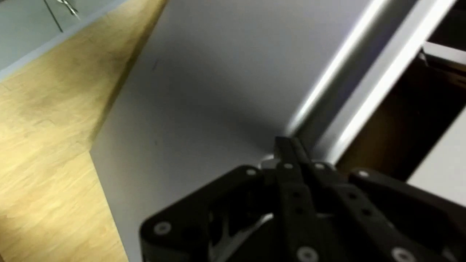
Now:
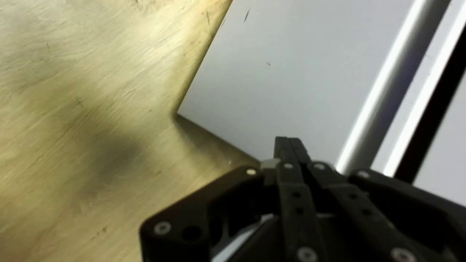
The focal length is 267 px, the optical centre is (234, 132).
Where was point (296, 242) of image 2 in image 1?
on the gripper
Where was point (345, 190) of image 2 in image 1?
on the gripper
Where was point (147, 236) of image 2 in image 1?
on the gripper
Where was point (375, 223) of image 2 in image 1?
on the gripper
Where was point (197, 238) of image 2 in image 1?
on the gripper
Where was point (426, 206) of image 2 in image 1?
on the gripper
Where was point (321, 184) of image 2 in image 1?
on the gripper
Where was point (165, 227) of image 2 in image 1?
on the gripper
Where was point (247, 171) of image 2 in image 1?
on the gripper
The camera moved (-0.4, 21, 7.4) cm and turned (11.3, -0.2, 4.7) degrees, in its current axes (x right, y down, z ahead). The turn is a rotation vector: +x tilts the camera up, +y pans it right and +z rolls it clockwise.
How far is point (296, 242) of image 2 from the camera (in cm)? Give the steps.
Match in image 1: it moves with the camera, so can't triangulate
Depth ≈ 7.2 cm
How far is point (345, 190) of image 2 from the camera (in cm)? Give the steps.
Match in image 1: it moves with the camera, so can't triangulate
Depth ≈ 10.1 cm
